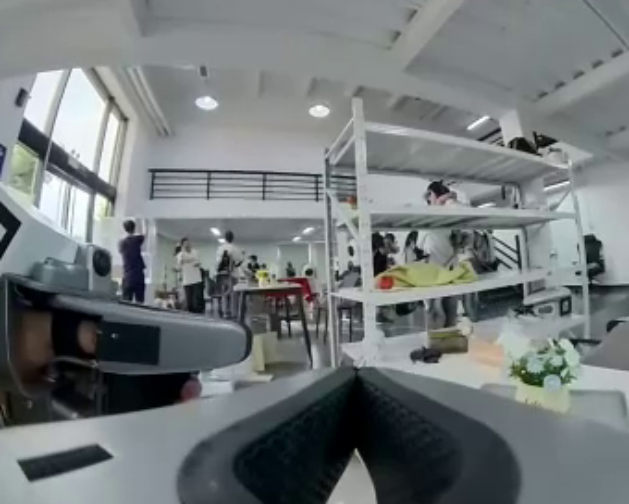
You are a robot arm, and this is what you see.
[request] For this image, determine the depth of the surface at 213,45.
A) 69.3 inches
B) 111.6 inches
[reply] A
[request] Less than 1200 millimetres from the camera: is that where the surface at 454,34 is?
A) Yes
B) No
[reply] B
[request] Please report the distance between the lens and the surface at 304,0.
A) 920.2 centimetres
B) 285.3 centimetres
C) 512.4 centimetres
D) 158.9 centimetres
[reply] D
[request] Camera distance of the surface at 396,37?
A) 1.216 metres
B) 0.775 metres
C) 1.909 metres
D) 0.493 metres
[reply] C
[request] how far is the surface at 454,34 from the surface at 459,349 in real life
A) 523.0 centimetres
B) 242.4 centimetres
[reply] B
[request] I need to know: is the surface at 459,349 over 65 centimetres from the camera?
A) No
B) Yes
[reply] B
